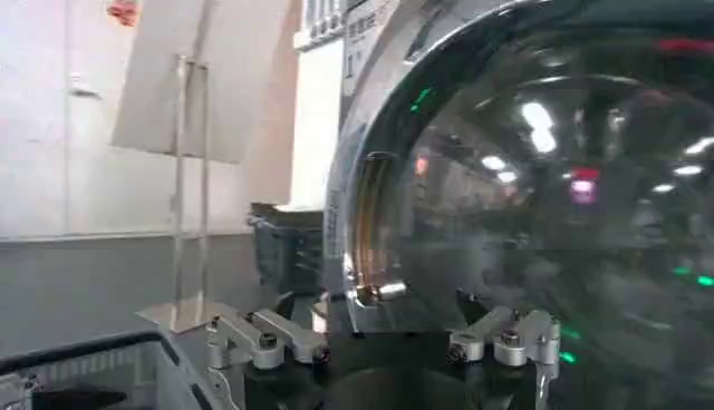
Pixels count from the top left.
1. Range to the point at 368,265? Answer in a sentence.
Along the camera's viewing axis, the point at 368,265 is 492 millimetres out.
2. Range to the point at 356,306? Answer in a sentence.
Along the camera's viewing axis, the point at 356,306 is 474 millimetres out.
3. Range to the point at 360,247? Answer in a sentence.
Along the camera's viewing axis, the point at 360,247 is 488 millimetres out.
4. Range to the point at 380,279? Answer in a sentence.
Along the camera's viewing axis, the point at 380,279 is 496 millimetres out.
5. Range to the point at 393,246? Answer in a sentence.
Along the camera's viewing axis, the point at 393,246 is 502 millimetres out.
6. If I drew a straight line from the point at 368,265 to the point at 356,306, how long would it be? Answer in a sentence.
In the real scene, the point at 368,265 and the point at 356,306 are separated by 56 millimetres, point to point.
